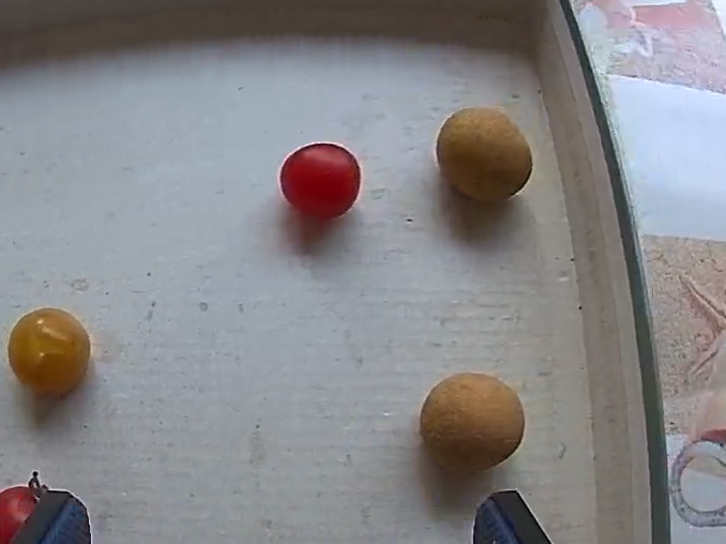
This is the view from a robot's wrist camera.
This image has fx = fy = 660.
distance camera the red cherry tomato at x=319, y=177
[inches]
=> 6.7 inches
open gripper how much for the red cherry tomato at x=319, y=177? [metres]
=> 0.021 metres
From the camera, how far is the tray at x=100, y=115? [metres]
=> 0.200 metres
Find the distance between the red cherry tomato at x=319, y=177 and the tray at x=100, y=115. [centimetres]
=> 8.0 centimetres
